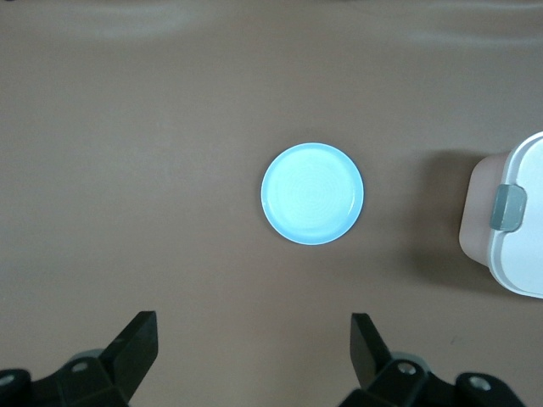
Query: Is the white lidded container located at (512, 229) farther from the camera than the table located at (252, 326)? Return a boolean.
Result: False
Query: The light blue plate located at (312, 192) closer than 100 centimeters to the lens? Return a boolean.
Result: True
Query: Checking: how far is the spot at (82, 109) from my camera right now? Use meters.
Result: ~0.619 meters
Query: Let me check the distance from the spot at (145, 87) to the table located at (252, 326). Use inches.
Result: ~19.6 inches
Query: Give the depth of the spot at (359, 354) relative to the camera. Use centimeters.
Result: ~13.7 centimeters
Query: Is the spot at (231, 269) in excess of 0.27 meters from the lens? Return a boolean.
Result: True
